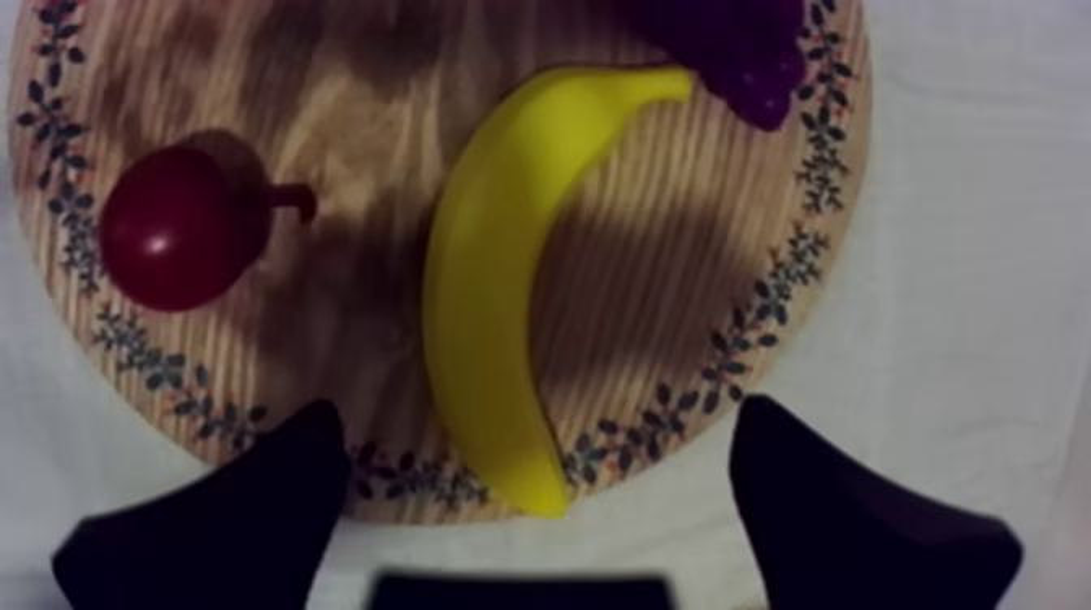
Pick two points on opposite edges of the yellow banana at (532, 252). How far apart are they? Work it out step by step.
True size ≈ 12.2 cm
Opposite edges: (469, 468), (588, 68)
Size in pixels = √((588 - 469)² + (468 - 68)²) = 417 px
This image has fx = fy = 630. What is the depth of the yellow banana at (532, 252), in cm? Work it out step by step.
Distance from the camera = focal length · true size / size in pixels = 630 · 12.2 / 417 = 18.4 cm
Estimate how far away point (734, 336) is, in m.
0.215
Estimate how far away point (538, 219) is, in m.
0.170
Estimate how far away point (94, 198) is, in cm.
16.2
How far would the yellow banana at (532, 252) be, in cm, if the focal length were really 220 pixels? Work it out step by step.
Distance from the camera = focal length · true size / size in pixels = 220 · 12.2 / 417 = 6.4 cm
